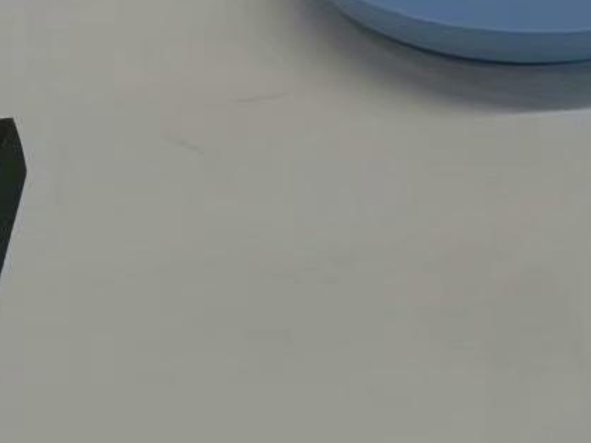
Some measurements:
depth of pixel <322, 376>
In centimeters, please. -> That's 23.7 cm.
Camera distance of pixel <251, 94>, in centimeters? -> About 32.9 cm from the camera.
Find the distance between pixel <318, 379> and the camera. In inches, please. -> Approximately 9.3 in.
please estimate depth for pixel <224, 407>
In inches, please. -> Somewhere near 9.2 in.
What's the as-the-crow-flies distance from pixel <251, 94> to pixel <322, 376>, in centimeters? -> 12.8 cm or so.
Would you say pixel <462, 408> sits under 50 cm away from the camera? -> yes
